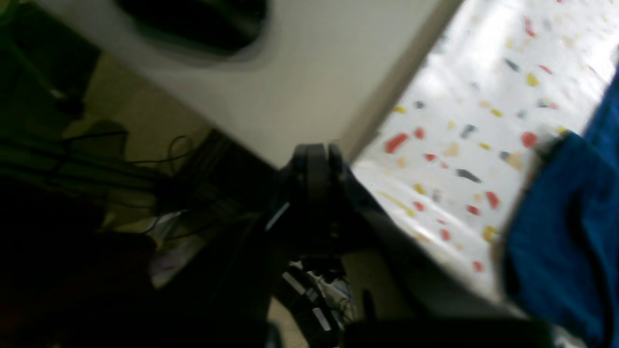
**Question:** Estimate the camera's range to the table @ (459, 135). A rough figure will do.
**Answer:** About 0.20 metres.

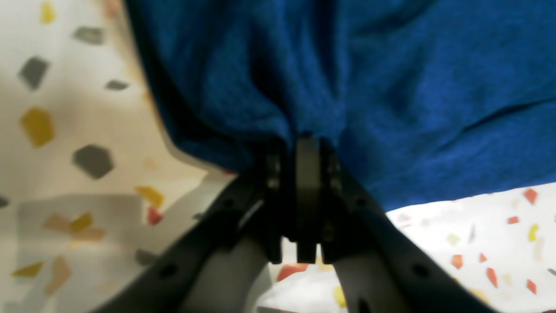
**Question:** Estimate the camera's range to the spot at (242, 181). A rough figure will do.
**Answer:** About 0.10 metres.

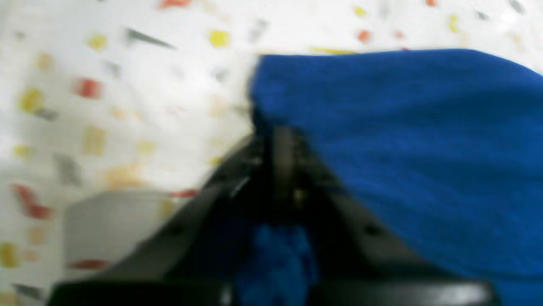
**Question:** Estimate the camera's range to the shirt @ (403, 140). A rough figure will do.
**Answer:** About 0.12 metres.

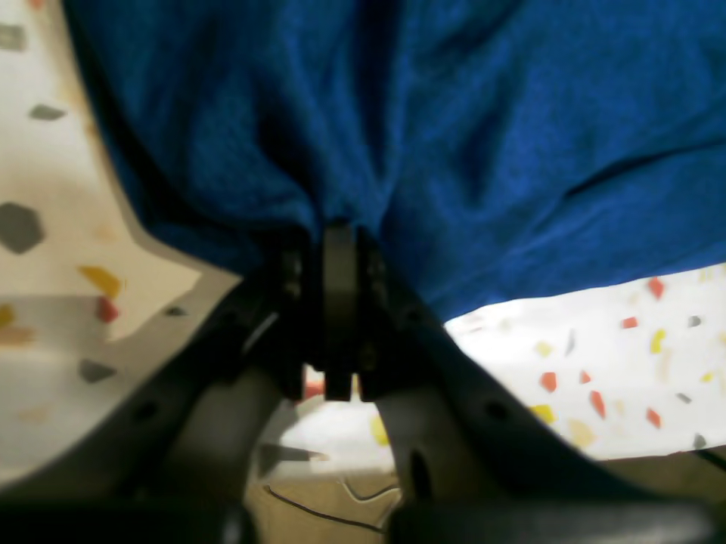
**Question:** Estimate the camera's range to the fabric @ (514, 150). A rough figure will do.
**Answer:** About 0.14 metres.

